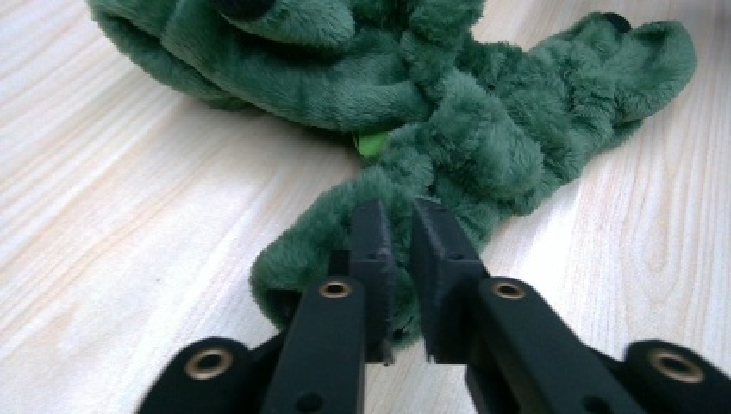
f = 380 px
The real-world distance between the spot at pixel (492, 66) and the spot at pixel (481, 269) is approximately 11.4 cm.
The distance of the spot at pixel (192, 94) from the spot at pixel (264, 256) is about 9.8 cm.
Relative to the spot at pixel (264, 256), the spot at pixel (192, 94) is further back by 6.2 cm.
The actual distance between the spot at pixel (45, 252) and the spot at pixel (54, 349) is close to 3.6 cm.
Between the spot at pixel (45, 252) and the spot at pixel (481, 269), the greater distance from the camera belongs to the spot at pixel (45, 252).
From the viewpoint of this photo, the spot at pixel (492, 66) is 15.9 cm away.
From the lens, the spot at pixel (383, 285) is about 7.7 cm away.
